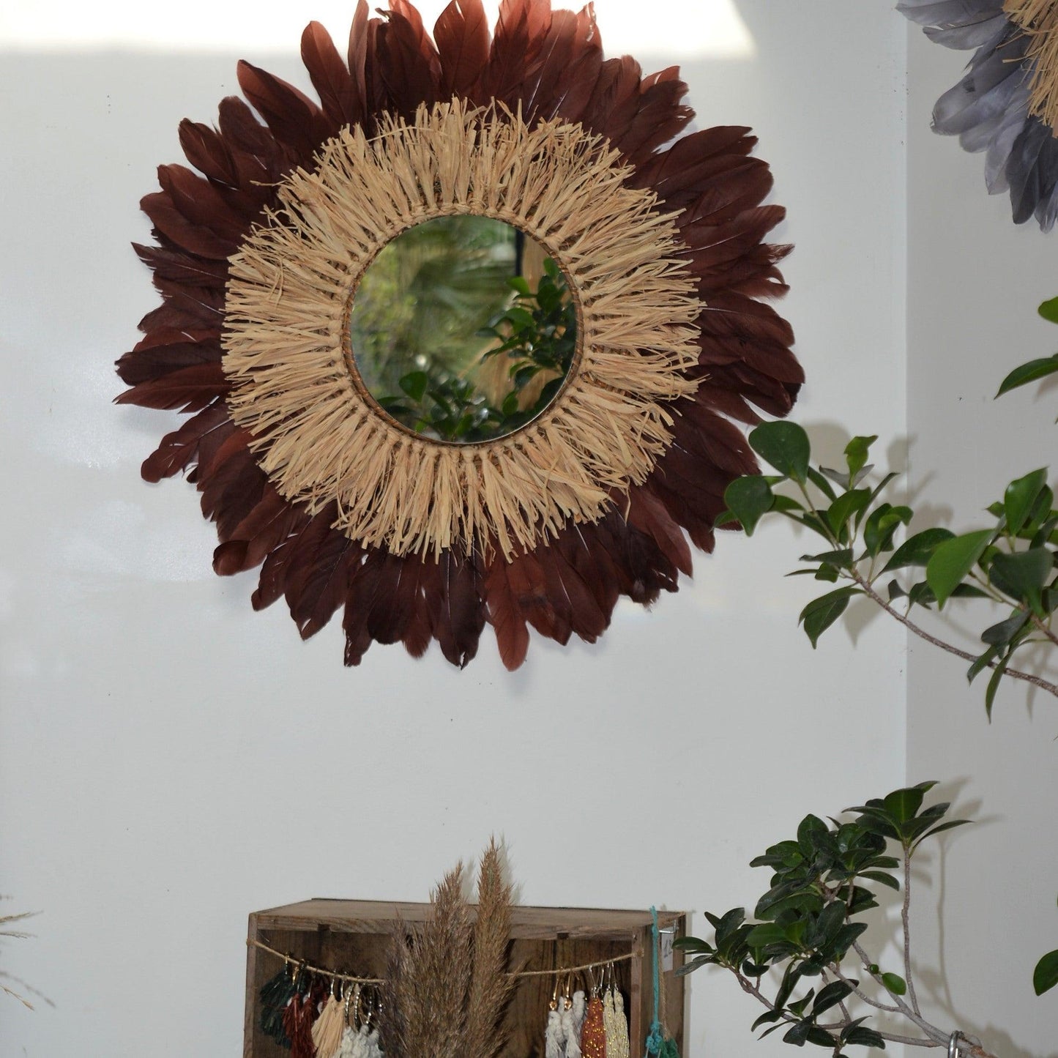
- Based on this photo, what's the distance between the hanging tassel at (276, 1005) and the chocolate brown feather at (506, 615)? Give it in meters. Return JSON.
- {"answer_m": 0.38}
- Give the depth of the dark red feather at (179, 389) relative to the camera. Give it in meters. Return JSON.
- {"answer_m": 1.41}
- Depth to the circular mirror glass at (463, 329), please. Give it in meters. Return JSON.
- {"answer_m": 1.41}
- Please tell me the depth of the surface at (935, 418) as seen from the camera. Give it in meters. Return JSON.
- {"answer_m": 1.38}
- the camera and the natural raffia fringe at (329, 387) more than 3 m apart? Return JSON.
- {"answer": false}
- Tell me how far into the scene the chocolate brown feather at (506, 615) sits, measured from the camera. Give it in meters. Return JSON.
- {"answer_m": 1.41}
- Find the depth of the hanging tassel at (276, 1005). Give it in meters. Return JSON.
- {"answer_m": 1.29}
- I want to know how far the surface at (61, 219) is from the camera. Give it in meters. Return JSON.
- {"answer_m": 1.45}
